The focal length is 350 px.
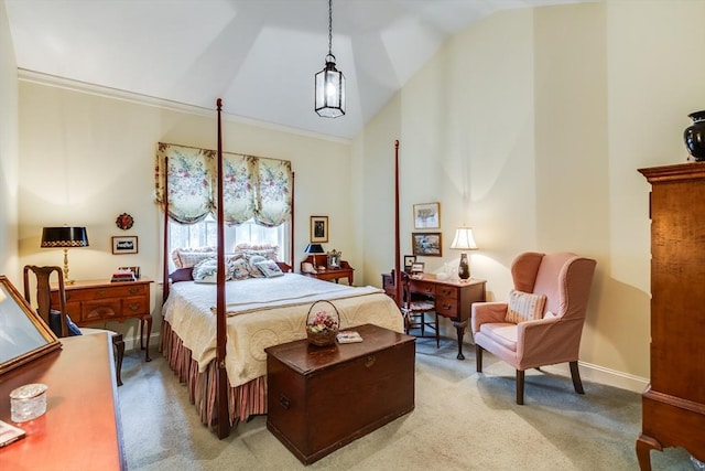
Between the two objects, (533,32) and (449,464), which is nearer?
(449,464)

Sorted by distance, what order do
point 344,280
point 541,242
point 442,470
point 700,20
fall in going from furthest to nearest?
point 344,280 > point 541,242 > point 700,20 > point 442,470

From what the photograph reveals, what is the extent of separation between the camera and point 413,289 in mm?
4305

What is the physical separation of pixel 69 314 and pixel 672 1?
5691mm

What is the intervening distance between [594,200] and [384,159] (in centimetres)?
289

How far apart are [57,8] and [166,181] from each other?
5.89ft

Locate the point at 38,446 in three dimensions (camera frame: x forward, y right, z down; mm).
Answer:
(820, -735, 492)

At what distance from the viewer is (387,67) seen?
4.65 metres

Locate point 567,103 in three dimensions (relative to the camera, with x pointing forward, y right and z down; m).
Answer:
(3.29, 2.02, -1.24)

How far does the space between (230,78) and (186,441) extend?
376 centimetres

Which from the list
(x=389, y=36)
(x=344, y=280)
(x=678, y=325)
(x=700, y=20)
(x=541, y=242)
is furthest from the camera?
(x=344, y=280)

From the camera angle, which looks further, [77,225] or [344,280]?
[344,280]

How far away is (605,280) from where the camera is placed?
3066 mm

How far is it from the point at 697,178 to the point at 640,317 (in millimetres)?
1757

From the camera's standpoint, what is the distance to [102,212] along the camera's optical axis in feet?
12.6

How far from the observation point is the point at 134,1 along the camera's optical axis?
2.99 metres

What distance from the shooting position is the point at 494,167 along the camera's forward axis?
3.92 metres

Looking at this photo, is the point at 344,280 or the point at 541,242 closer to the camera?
the point at 541,242

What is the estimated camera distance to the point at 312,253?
5355 mm

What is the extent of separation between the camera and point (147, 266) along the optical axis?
4.10 meters

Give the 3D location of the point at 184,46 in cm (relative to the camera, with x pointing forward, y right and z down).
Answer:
(357, -171, -192)

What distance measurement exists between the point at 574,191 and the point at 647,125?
72 centimetres

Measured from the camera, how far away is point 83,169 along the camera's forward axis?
12.2ft
